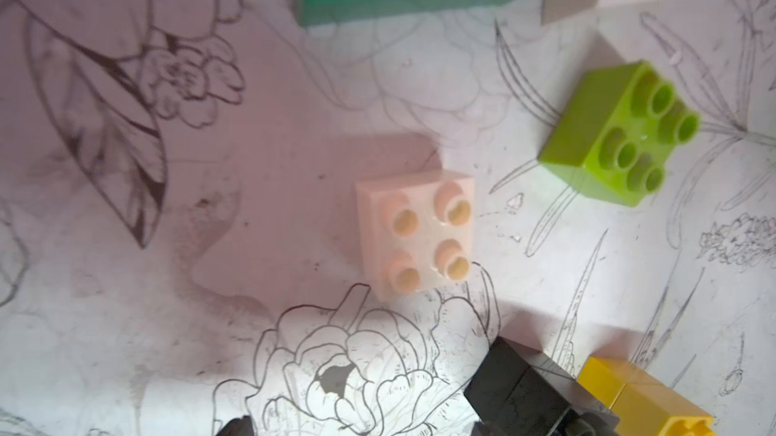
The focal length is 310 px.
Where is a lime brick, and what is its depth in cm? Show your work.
Position in the image: (626, 121)
Opposite edges: (570, 99), (666, 160)
Span in pixels = sqrt((666 - 570)**2 + (160 - 99)**2) = 114 px
Actual span ~ 3.7 cm
Depth = focal length * actual span / span in pixels = 310 * 3.7 / 114 = 10.1 cm
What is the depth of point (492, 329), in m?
0.138
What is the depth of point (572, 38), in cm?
10.1
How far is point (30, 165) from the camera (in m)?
0.078
